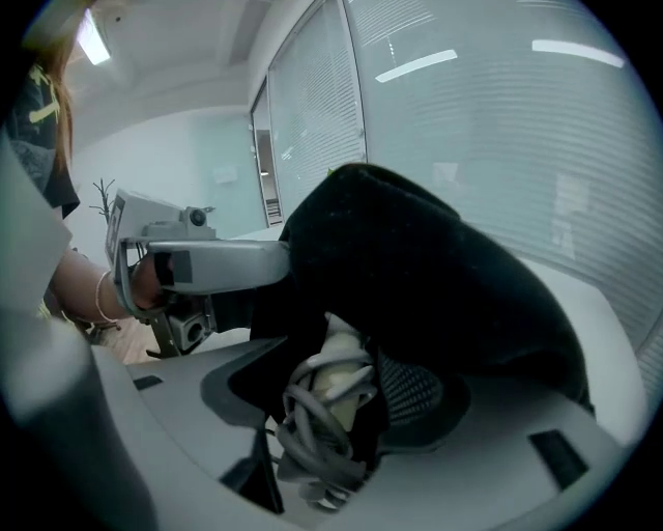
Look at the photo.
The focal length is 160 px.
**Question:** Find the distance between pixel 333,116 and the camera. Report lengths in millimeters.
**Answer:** about 597 millimeters

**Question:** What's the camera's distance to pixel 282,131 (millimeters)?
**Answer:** about 1024 millimeters

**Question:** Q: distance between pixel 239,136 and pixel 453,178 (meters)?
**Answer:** about 2.554 meters

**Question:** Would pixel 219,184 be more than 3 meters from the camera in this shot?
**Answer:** no

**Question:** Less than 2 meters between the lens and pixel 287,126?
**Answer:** yes

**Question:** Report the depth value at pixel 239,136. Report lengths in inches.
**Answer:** about 63.8 inches

